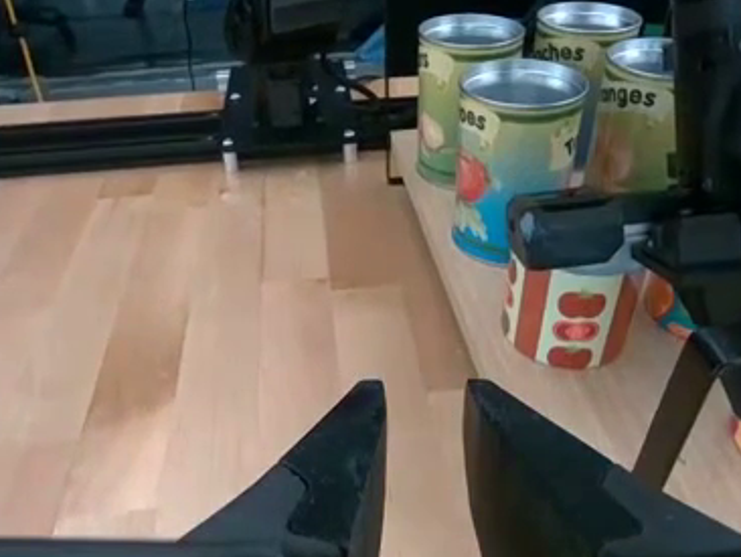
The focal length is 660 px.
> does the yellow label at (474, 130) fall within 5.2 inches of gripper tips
No.
